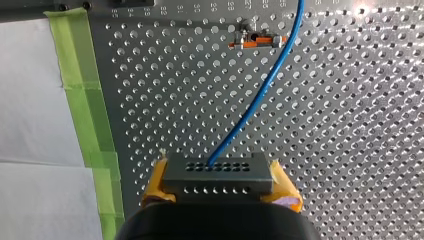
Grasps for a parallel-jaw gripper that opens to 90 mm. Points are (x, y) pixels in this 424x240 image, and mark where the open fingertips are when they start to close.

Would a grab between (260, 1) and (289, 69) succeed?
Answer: Yes

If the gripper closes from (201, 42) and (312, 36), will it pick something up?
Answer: Yes

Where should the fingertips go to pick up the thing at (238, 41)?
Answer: [[255, 59], [257, 16]]

